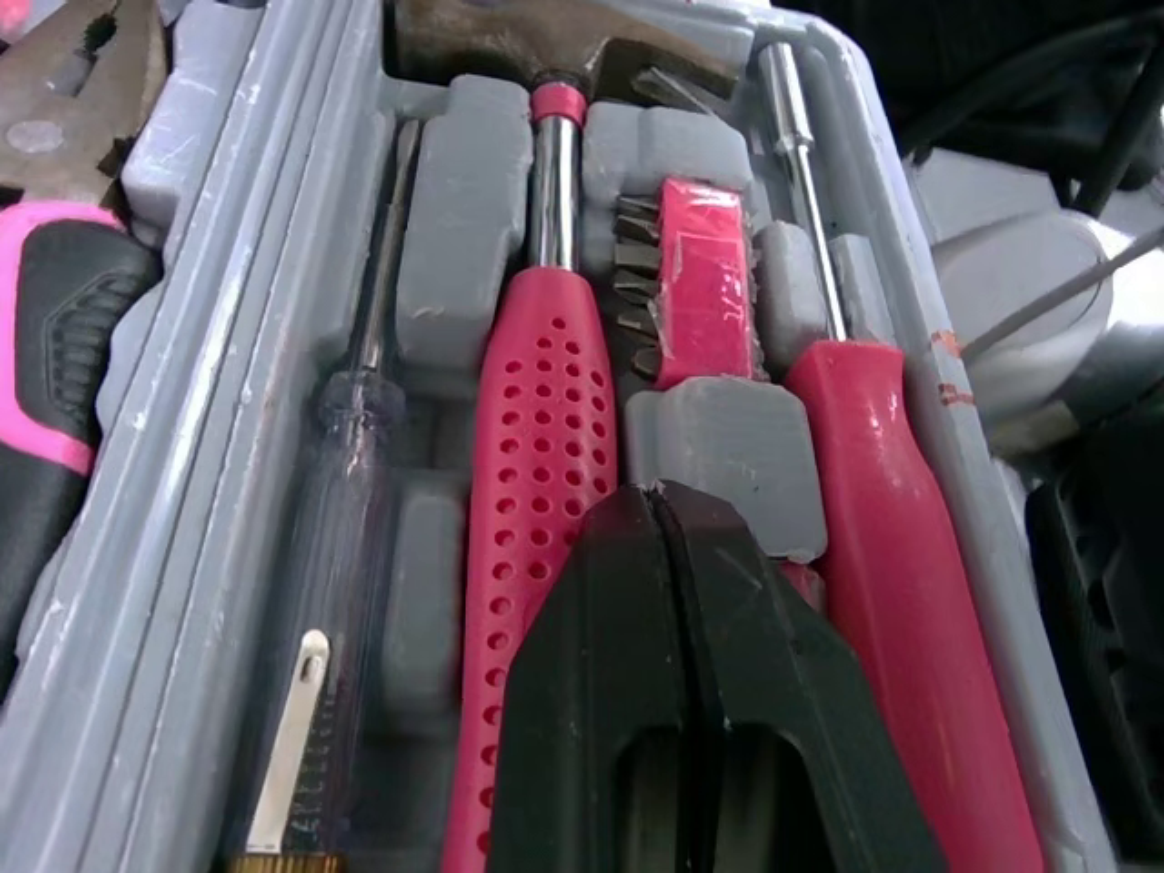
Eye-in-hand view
Next, the distance between the hammer located at (548, 364) and the red bit holder located at (701, 273). Answer: 0.037 m.
Find the true width of the red bit holder located at (701, 273). Answer: 0.016 m.
I'd like the distance from the camera to the red-handled screwdriver located at (892, 548). Answer: 0.109 m.
